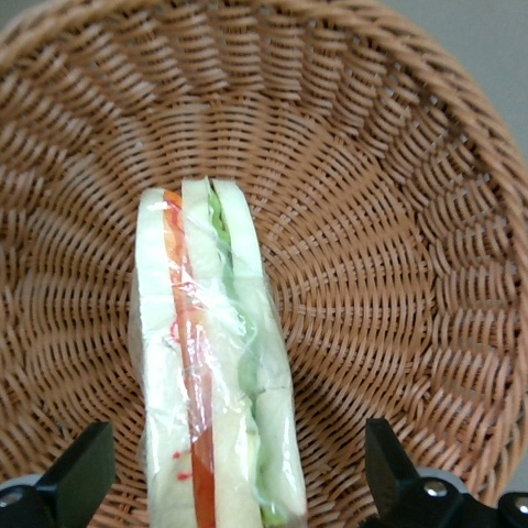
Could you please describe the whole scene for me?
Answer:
The view looks down into a round, brown woven basket resting on a greyish surface. Inside it lies a sandwich in clear wrapping, with white bread and layers of orange-red and green filling. Two black gripper fingers are visible at the bottom edge of the photo.
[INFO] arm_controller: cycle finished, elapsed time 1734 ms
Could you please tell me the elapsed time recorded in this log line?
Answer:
1734 ms
What's the range from the camera to the basket seen at (408, 220) in metres?
Answer:
0.223m.
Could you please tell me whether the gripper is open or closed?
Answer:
It is open.
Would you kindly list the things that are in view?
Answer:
A wrapped sandwich, a woven basket, two black gripper fingers and a greyish background surface are in view.
Left of the end effector or right of it, where's the basket seen at (408, 220)?
Answer:
Right.
